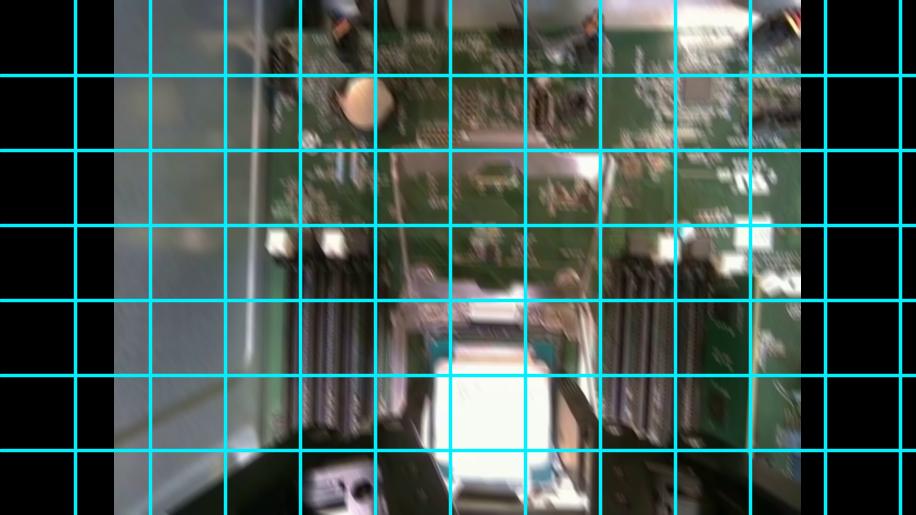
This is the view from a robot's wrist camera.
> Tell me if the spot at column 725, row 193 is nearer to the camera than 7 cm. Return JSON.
{"estimate": false}
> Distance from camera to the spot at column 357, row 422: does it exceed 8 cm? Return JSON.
{"estimate": true}
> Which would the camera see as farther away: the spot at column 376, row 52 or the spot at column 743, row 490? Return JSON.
{"estimate": "spot at column 376, row 52"}
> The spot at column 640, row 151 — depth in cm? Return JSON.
{"estimate_cm": 15.6}
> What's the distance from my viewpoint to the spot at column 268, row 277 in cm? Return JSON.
{"estimate_cm": 16.6}
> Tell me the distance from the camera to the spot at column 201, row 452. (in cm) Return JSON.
{"estimate_cm": 13.8}
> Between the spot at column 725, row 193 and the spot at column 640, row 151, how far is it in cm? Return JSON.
{"estimate_cm": 3.5}
